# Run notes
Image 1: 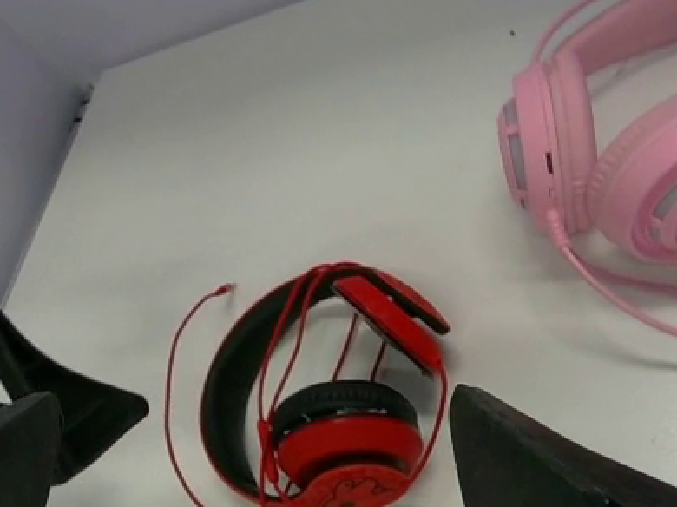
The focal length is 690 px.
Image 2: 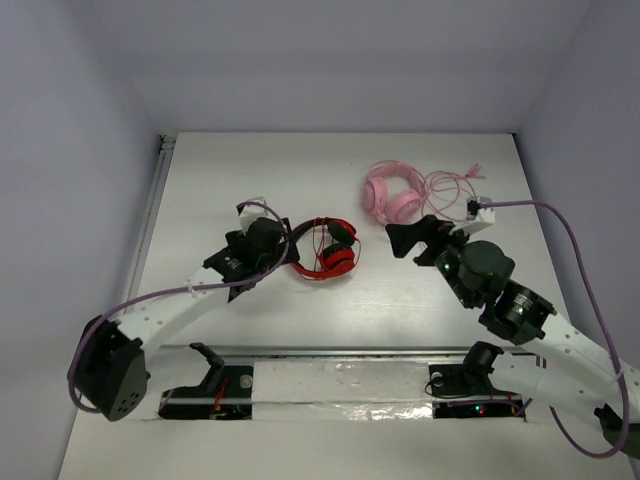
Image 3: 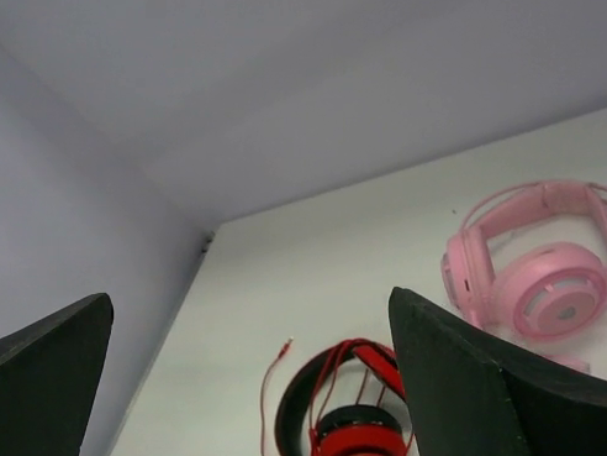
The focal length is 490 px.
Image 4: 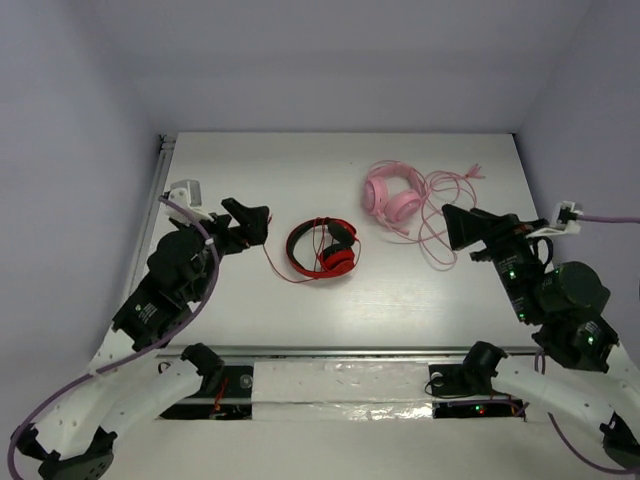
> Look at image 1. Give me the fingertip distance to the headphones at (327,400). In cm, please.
24.4
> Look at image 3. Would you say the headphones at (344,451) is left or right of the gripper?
right
